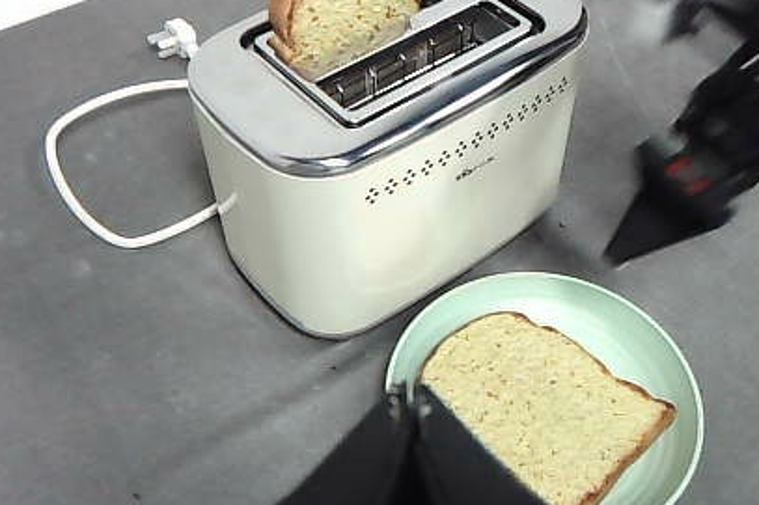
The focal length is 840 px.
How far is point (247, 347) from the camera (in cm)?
59.3
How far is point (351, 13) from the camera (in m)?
0.530
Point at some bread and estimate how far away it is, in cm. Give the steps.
Pixel: (567, 425)
Edge pixels: (466, 326), (626, 468)
Span in the image = √((626 - 466)² + (468 - 326)²) = 214 px
Real span ≈ 13.7 cm
Depth = focal length · real span / span in the image = 840 · 13.7 / 214 = 53.8 cm
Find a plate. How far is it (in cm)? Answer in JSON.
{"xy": [584, 310], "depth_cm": 58.2}
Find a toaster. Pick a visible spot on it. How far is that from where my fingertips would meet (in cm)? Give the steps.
Where the fingertips would meet: at (408, 412), depth ≈ 13.3 cm
Toaster: at (368, 179), depth ≈ 47.3 cm
Ahead = object depth - fingertip depth = 47.3 - 13.3 = 34.0 cm
Right of the fingertips ≈ -2.3 cm
Down from the fingertips ≈ -6.1 cm
Total distance = √(ahead² + right² + down²) = √(34.0² + (-2.3)² + (-6.1)²) = 34.6 cm
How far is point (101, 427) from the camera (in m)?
0.554
